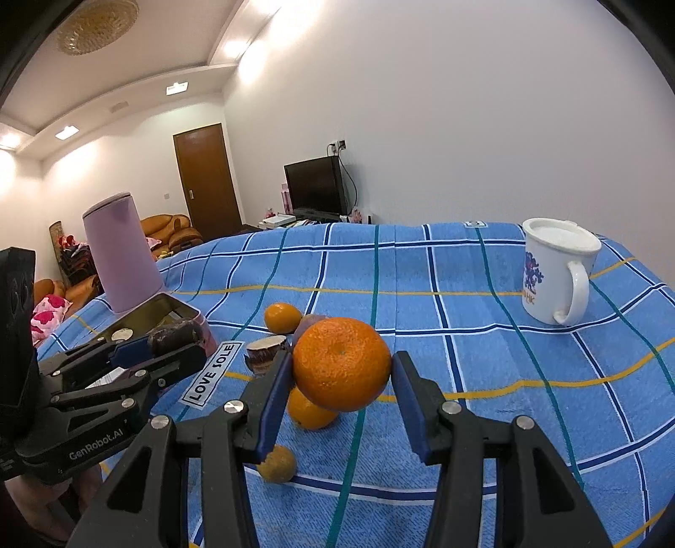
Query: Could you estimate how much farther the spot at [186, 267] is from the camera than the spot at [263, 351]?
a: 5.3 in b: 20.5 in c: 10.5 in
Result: c
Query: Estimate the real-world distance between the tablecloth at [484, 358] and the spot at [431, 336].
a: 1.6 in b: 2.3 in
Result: b
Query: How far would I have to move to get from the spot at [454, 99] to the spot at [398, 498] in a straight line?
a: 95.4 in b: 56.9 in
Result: b
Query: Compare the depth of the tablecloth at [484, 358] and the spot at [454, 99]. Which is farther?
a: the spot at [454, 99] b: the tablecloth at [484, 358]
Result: a
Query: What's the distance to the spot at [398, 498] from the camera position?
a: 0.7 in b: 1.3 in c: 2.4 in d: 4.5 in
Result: d
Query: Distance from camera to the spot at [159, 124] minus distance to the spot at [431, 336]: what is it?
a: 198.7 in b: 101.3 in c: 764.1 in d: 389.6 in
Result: b
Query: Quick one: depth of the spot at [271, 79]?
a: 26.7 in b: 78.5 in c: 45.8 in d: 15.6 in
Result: b
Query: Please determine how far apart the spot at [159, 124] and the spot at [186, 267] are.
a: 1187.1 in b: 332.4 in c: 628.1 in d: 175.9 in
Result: d
